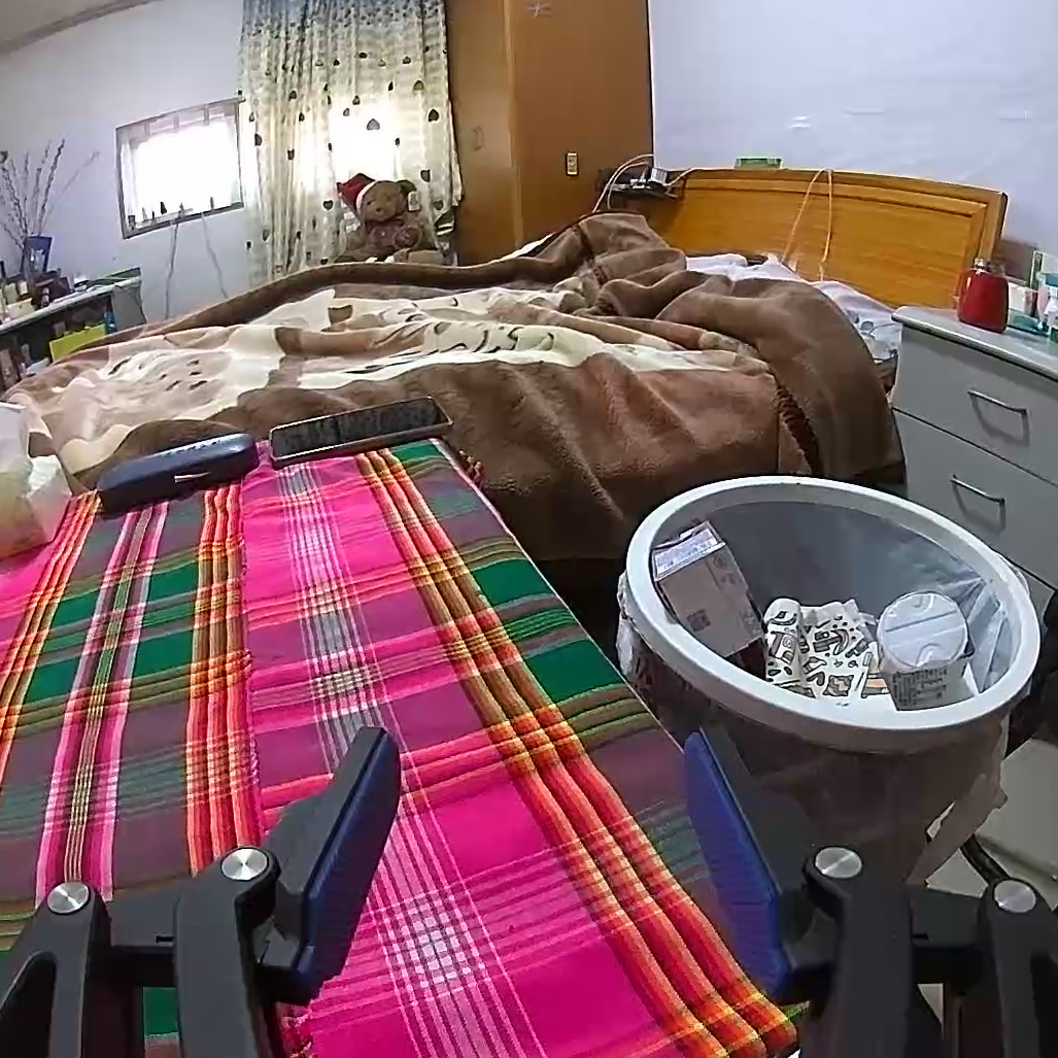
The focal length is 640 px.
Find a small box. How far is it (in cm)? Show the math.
Pixel: (705, 585)
Edge pixels: (672, 615), (742, 577)
Apparent span = √((742 - 672)² + (615 - 577)²) = 80 px
Physical span ≈ 3.7 cm
Distance = focal length × physical span / apparent span = 640 × 3.7 / 80 = 29.6 cm
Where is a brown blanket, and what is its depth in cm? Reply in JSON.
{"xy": [555, 369], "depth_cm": 81.0}
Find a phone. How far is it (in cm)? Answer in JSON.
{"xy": [360, 431], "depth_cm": 51.7}
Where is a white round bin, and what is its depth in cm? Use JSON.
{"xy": [839, 724], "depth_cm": 22.6}
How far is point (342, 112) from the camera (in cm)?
204.3
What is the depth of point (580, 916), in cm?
17.5
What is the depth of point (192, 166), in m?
1.958
